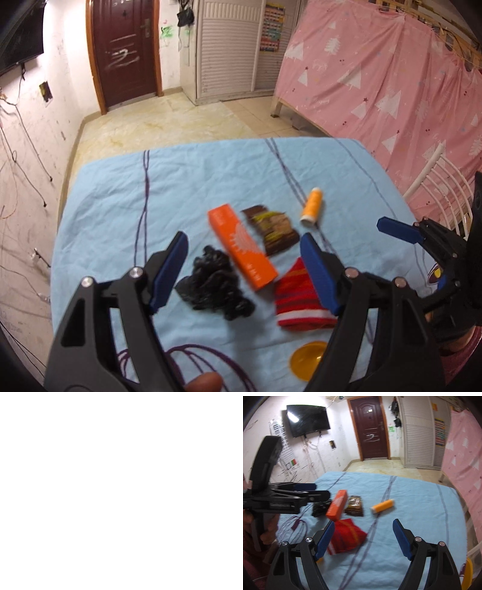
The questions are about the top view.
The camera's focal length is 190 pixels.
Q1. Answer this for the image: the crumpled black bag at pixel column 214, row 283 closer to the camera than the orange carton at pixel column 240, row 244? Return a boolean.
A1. true

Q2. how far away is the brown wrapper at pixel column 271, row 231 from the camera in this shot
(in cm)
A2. ~19 cm

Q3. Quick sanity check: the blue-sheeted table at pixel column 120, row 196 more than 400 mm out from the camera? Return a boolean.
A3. false

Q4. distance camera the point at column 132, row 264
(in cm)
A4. ~16 cm

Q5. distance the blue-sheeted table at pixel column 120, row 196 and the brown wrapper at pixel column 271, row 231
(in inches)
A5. ~8 in

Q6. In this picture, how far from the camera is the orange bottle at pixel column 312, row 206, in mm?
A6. ~217 mm

